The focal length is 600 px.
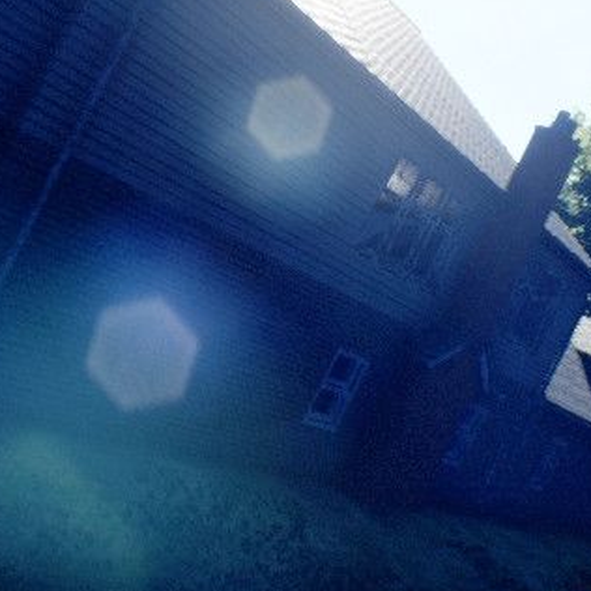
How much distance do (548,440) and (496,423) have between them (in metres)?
3.15

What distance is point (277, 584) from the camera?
8076 millimetres

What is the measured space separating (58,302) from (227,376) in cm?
339

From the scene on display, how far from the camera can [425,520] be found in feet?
45.1

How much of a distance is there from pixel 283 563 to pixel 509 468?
1109 cm

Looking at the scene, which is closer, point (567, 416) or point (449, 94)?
point (449, 94)

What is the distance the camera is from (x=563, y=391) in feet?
62.3

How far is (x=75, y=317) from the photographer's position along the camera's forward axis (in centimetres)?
820

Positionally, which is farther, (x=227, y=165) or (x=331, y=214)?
(x=331, y=214)

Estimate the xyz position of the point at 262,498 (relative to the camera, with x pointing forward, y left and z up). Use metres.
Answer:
(9.84, 0.56, -3.10)

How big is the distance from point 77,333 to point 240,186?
3269mm

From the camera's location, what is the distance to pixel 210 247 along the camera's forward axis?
920 centimetres

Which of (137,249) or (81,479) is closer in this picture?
(81,479)

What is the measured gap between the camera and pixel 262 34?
27.7 feet

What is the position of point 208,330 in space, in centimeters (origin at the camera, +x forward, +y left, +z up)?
(975, 143, -52)

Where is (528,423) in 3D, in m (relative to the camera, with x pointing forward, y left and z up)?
(17.40, -6.10, -3.27)

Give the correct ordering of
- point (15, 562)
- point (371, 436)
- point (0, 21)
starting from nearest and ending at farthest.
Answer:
point (15, 562), point (0, 21), point (371, 436)

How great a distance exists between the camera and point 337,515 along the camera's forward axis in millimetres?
11121

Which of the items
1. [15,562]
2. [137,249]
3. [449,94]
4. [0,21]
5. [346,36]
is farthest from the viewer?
[449,94]

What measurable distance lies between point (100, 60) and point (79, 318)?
3550 millimetres

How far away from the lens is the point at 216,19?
789 cm

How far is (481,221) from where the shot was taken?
13.3 meters

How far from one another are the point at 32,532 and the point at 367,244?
17.8 metres
